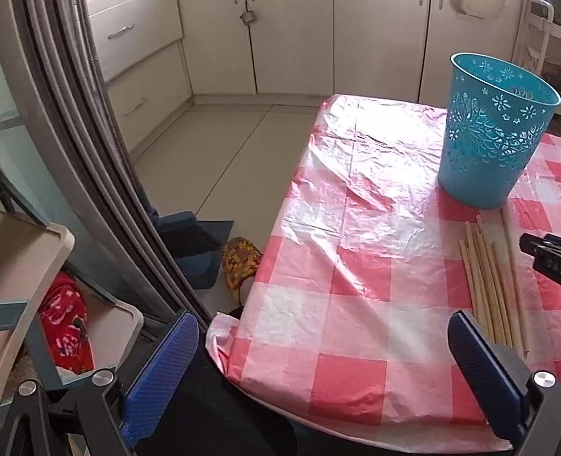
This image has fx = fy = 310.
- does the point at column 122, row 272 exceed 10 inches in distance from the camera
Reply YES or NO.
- YES
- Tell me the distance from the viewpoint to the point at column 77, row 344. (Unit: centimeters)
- 30.2 centimeters
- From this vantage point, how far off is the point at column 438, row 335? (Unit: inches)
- 9.0 inches
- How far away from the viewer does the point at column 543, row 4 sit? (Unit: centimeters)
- 51.7 centimeters
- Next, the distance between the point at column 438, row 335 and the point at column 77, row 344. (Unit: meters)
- 0.395 meters
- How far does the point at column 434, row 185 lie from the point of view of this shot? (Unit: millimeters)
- 354 millimeters
